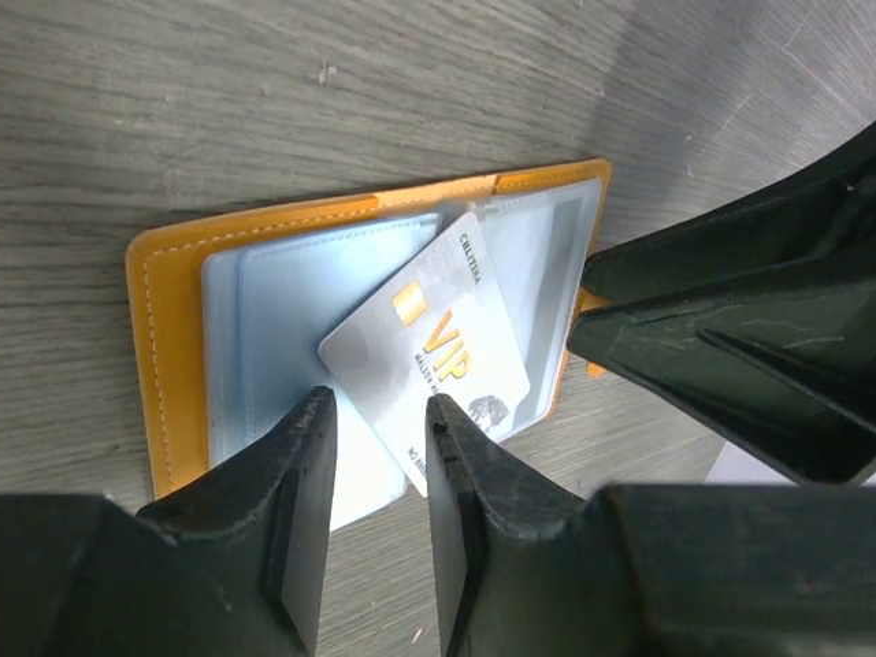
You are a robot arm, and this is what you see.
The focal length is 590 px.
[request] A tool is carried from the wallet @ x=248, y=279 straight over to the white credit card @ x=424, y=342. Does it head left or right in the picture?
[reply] right
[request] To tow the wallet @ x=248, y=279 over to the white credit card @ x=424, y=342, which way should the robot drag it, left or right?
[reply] right
